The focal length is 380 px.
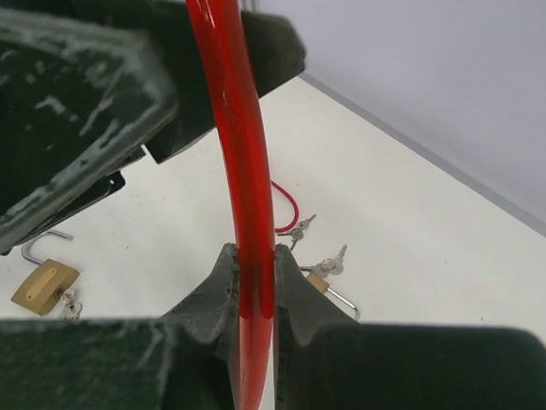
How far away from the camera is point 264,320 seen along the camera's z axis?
0.126 metres

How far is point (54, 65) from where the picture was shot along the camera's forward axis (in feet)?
0.210

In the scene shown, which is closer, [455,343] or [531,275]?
[455,343]

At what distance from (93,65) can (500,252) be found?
50.9 centimetres

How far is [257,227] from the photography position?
0.114 metres

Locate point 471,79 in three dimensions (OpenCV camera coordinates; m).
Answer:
(0.250, -0.158, 0.482)

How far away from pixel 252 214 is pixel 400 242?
16.10 inches

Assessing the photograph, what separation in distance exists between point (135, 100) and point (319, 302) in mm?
59

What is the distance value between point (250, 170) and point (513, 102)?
1.535 feet

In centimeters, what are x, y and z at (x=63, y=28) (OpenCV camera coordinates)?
(-3.5, -2.9, 6.2)

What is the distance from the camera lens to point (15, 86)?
0.071m

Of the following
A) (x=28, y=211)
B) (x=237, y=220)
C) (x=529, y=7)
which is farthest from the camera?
(x=529, y=7)

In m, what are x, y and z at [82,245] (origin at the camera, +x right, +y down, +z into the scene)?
(-0.267, 0.057, 0.519)

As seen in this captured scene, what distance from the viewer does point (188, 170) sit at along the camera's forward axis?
0.599m

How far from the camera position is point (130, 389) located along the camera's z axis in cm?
3.1

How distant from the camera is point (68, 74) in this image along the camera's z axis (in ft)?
0.209

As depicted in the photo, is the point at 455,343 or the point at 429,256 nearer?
the point at 455,343

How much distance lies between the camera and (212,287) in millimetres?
97

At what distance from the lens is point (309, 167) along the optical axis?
581 millimetres

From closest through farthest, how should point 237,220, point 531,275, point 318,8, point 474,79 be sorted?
point 237,220, point 531,275, point 474,79, point 318,8

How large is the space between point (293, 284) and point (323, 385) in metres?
0.067

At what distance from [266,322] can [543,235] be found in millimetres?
487
